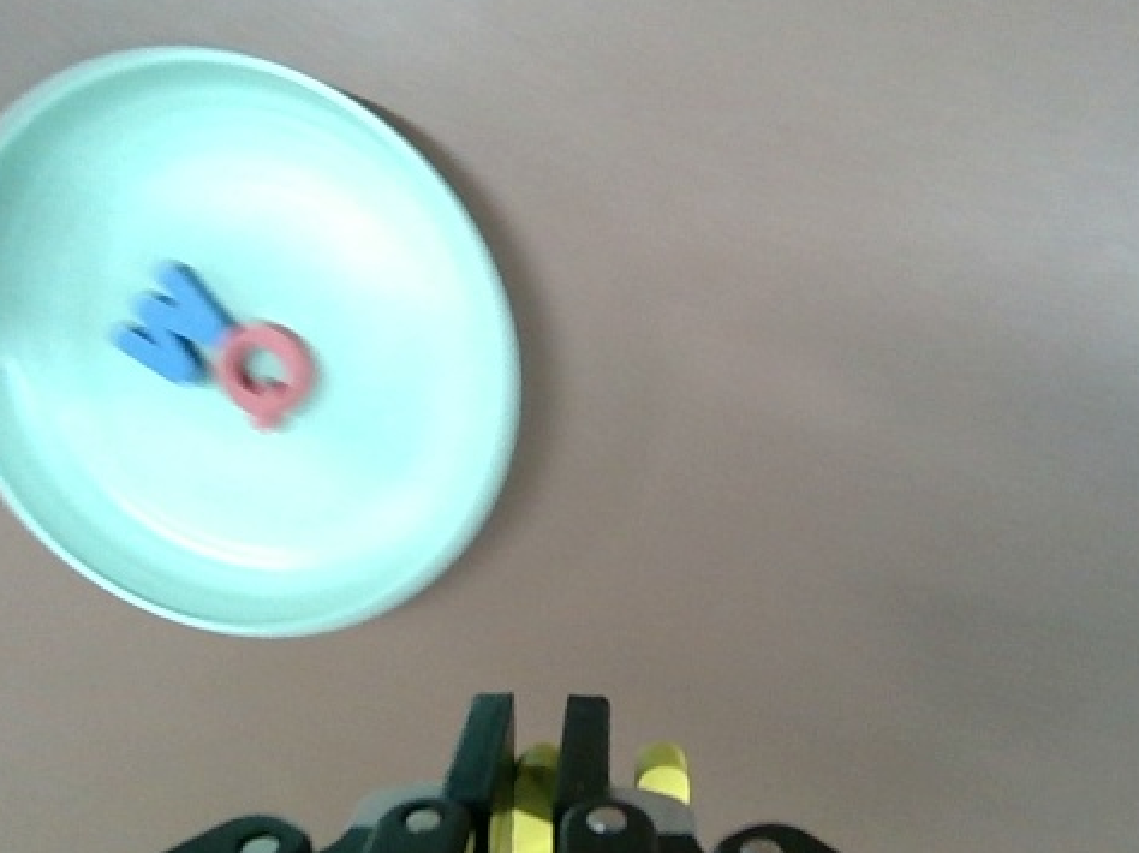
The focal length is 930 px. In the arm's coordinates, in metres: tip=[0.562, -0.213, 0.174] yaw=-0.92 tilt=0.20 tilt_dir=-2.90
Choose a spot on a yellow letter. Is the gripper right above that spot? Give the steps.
Yellow letter: pixel (532, 839)
Where the gripper would land: (606, 464)
Gap right in the picture ≈ 0.002 m
Gap up in the picture ≈ 0.001 m
Picture right, in the arm's axes = (cos(yaw), sin(yaw)) = (cos(-0.92), sin(-0.92)) = (0.606, -0.796)
Picture up, in the arm's axes = (-sin(yaw), cos(yaw)) = (0.796, 0.606)
Move = gap right * picture right + gap up * picture up = 0.002 * (0.606, -0.796) + 0.001 * (0.796, 0.606) = (0.002, -0.001) m
Target = tip + move = (0.562, -0.213) + (0.002, -0.001) = (0.564, -0.214) m
Length of the move = sqrt(0.002^2 + (-0.001)^2) = 0.002 m
Lined up (within 0.02 m)? 0.002 < 0.02, so yes
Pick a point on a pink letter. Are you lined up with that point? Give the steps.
Pink letter: pixel (265, 371)
Where the gripper would land: (606, 464)
Gap right in the picture ≈ -0.121 m
Gap up in the picture ≈ 0.036 m
Picture right, in the arm's axes = (cos(yaw), sin(yaw)) = (cos(-0.92), sin(-0.92)) = (0.606, -0.796)
Picture up, in the arm's axes = (-sin(yaw), cos(yaw)) = (0.796, 0.606)
Move = gap right * picture right + gap up * picture up = -0.121 * (0.606, -0.796) + 0.036 * (0.796, 0.606) = (-0.045, 0.118) m
Target = tip + move = (0.562, -0.213) + (-0.045, 0.118) = (0.517, -0.095) m
Length of the move = sqrt((-0.045)^2 + 0.118^2) = 0.126 m
Lined up (within 0.02 m)? 0.126 >= 0.02, so no
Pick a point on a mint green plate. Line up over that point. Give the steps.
Mint green plate: pixel (265, 164)
Where the gripper would land: (606, 464)
Gap right in the picture ≈ -0.112 m
Gap up in the picture ≈ 0.107 m
Picture right, in the arm's axes = (cos(yaw), sin(yaw)) = (cos(-0.92), sin(-0.92)) = (0.606, -0.796)
Picture up, in the arm's axes = (-sin(yaw), cos(yaw)) = (0.796, 0.606)
Move = gap right * picture right + gap up * picture up = -0.112 * (0.606, -0.796) + 0.107 * (0.796, 0.606) = (0.017, 0.154) m
Target = tip + move = (0.562, -0.213) + (0.017, 0.154) = (0.579, -0.059) m
Length of the move = sqrt(0.017^2 + 0.154^2) = 0.155 m
Lined up already (within 0.02 m)? 0.155 >= 0.02, so no
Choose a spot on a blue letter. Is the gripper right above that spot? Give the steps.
Blue letter: pixel (164, 320)
Where the gripper would land: (606, 464)
Gap right in the picture ≈ -0.152 m
Gap up in the picture ≈ 0.056 m
Picture right, in the arm's axes = (cos(yaw), sin(yaw)) = (cos(-0.92), sin(-0.92)) = (0.606, -0.796)
Picture up, in the arm's axes = (-sin(yaw), cos(yaw)) = (0.796, 0.606)
Move = gap right * picture right + gap up * picture up = -0.152 * (0.606, -0.796) + 0.056 * (0.796, 0.606) = (-0.048, 0.155) m
Target = tip + move = (0.562, -0.213) + (-0.048, 0.155) = (0.514, -0.058) m
Length of the move = sqrt((-0.048)^2 + 0.155^2) = 0.162 m
Lined up (within 0.02 m)? 0.162 >= 0.02, so no
